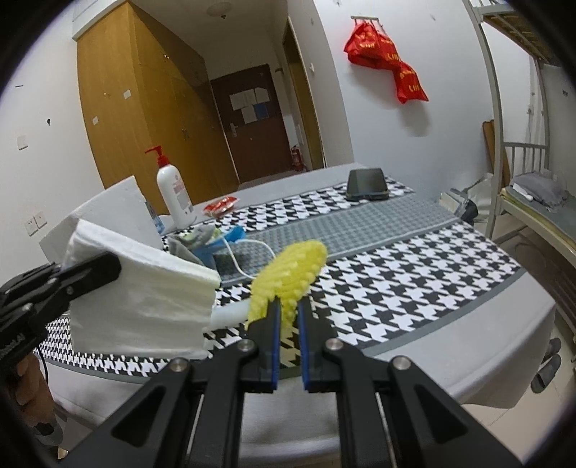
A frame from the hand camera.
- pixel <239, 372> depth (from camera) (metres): 0.067
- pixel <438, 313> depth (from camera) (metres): 0.148
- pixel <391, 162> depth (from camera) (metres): 1.305
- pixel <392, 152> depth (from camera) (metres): 1.266
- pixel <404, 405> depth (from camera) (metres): 0.047
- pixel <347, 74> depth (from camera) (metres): 0.998
